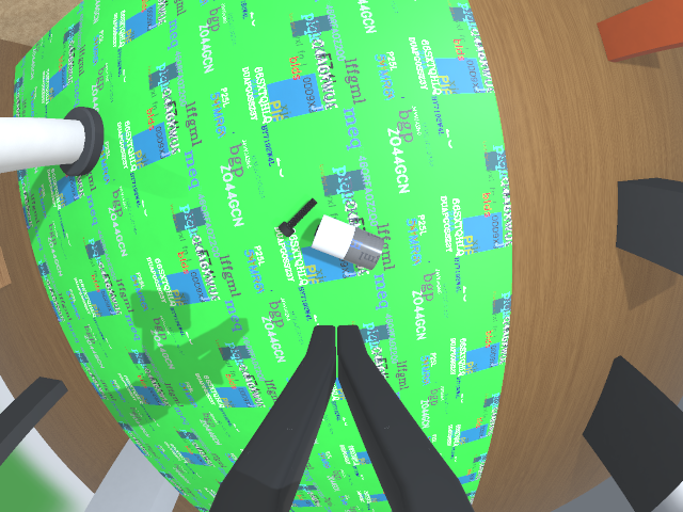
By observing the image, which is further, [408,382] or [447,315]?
[408,382]

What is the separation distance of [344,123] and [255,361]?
288 mm

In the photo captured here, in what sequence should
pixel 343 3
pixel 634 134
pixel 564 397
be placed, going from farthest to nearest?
1. pixel 564 397
2. pixel 634 134
3. pixel 343 3

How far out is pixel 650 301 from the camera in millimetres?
1180

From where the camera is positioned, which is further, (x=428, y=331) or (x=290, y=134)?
(x=428, y=331)

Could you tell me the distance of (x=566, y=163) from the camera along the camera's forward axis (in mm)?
964

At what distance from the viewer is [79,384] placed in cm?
136.6

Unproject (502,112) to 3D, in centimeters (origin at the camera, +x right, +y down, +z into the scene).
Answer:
(62.6, -55.9, 91.8)

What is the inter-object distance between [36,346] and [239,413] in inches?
97.73

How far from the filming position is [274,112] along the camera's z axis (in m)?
0.252

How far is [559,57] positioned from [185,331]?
1611 millimetres

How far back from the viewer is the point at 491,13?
2.580ft

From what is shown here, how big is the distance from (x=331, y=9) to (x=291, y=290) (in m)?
0.302

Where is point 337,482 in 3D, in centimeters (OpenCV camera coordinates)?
(-0.7, 41.2, 41.6)

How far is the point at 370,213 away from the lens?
0.281m

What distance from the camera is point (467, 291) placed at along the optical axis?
12.03 inches

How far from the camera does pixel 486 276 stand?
0.986 ft
